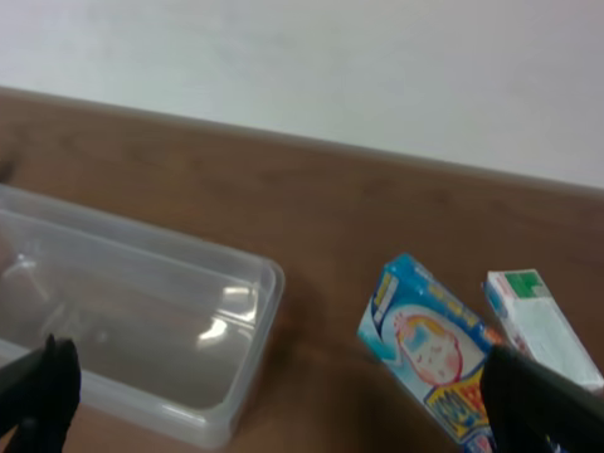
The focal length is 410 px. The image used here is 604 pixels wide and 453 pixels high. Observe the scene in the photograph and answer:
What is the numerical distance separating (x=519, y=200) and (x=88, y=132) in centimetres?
62.0

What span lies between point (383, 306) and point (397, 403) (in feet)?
0.277

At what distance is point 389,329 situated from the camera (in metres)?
0.351

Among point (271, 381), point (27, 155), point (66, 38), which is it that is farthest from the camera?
point (66, 38)

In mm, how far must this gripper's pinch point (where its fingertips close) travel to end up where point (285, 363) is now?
287

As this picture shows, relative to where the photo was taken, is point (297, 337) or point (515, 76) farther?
point (515, 76)

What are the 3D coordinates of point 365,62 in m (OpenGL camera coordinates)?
(0.080, 0.207, -0.518)

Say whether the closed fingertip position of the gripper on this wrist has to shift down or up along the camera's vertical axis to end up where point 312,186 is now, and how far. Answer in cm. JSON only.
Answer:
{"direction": "up", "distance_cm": 8.7}

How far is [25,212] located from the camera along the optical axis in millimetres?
361

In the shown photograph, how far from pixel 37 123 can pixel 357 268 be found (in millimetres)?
532

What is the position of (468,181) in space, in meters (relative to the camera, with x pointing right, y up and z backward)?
(0.231, 0.062, -0.579)

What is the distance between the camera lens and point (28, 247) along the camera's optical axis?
40.8cm

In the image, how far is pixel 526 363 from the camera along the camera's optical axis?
8.4 cm

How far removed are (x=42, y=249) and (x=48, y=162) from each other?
19.0 cm

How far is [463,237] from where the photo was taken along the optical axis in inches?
19.68

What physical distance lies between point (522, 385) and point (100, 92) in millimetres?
708

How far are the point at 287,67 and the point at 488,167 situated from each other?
0.316 m

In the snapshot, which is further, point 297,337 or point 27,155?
point 27,155

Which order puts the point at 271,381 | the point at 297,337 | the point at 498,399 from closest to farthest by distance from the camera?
the point at 498,399 < the point at 271,381 < the point at 297,337

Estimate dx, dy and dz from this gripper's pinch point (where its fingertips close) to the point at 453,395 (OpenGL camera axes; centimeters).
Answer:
(12.0, -9.4, -22.0)

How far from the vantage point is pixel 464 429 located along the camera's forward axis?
1.044 feet

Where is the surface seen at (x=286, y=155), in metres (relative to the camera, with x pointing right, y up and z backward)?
(-0.023, 0.103, -0.590)

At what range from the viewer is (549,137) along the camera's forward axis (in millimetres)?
545

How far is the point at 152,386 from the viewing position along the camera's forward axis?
340 mm

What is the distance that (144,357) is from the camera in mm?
358

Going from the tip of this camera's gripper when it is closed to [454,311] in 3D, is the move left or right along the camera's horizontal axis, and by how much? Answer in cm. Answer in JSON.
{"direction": "right", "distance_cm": 11.3}

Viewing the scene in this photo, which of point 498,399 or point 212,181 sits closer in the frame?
point 498,399
